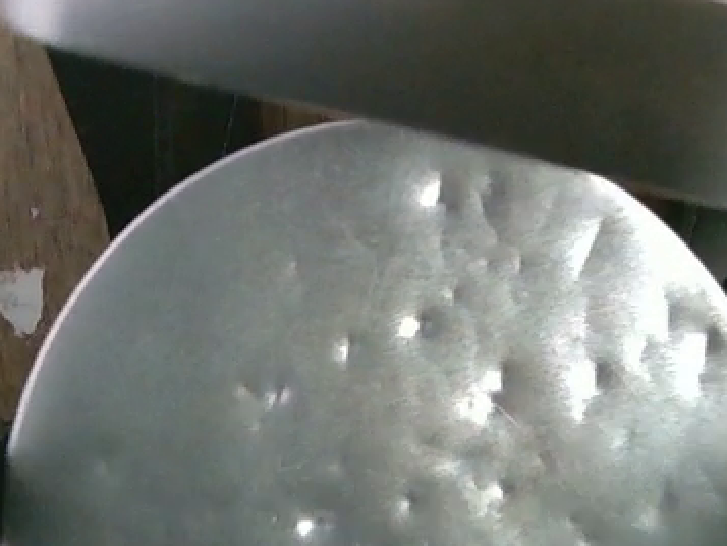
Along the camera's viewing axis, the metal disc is 0.08 meters out.
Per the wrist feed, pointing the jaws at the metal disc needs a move up.
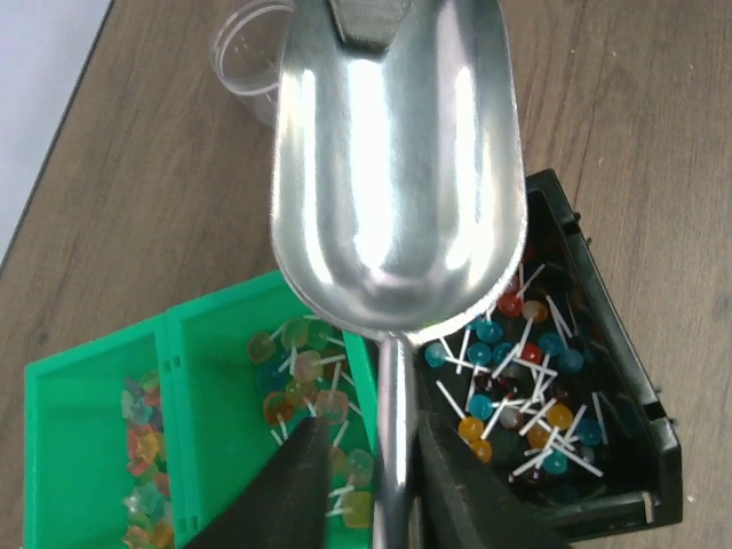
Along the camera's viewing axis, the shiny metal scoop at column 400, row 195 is 0.12 meters out.
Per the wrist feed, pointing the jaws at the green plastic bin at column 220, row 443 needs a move down.
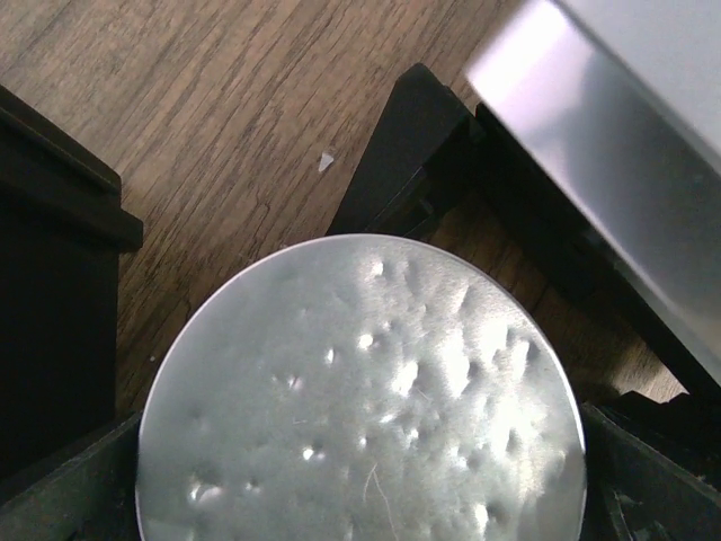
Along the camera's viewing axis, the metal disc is 0.08 meters out.
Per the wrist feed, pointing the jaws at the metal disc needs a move up.
